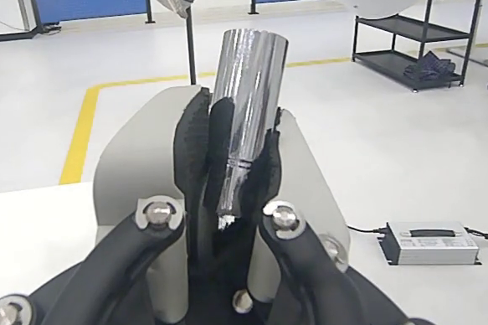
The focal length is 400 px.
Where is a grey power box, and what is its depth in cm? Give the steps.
Pixel: (406, 243)
Endpoints: (379, 243), (475, 243)
Size in the image = 475 - 379 = 96 px
Real size: about 29.4 cm
Depth = focal length * real size / size in the image = 400 * 29.4 / 96 = 122.5 cm
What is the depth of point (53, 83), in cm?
327.8
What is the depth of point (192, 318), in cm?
10.6
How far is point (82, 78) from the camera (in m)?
3.300
